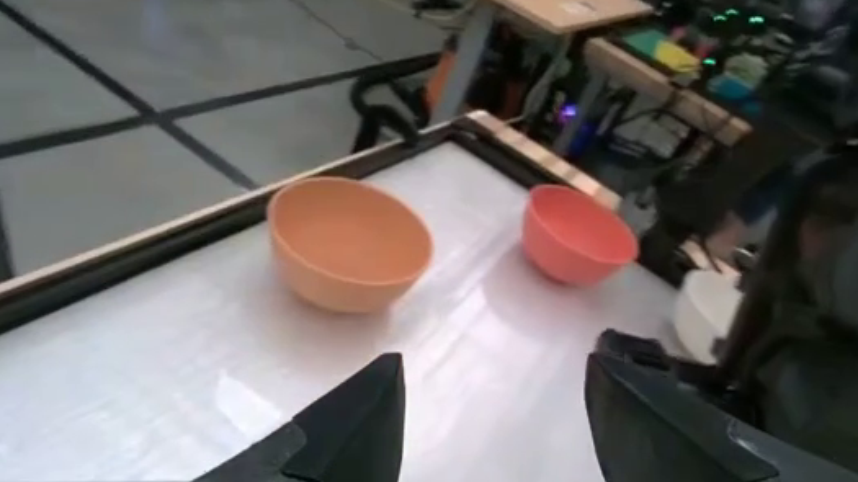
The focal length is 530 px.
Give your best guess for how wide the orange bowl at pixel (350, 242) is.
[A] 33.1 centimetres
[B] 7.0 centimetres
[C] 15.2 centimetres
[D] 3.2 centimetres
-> [C]
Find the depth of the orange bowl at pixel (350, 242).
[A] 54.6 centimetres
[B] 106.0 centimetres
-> [A]
